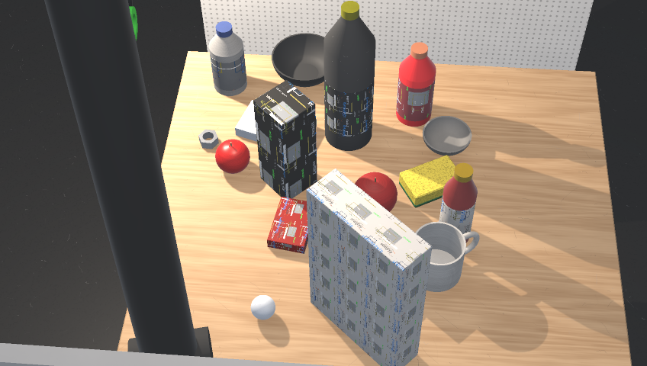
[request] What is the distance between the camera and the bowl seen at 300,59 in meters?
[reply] About 1.96 m
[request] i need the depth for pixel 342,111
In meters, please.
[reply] About 1.74 m
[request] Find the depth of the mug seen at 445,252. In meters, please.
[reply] About 1.68 m
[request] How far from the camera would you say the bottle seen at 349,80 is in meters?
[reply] About 1.68 m
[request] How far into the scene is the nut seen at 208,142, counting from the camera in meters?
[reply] About 1.82 m
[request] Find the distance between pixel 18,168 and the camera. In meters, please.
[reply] About 2.83 m
